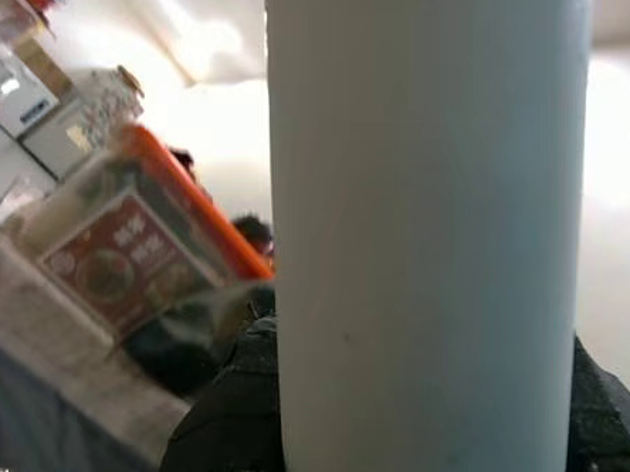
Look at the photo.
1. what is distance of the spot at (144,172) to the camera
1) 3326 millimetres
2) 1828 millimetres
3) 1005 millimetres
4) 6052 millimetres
3
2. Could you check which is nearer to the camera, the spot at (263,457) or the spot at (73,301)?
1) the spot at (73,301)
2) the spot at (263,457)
2
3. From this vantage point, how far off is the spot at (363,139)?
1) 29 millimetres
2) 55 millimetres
2
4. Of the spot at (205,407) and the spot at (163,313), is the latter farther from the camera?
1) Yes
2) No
1
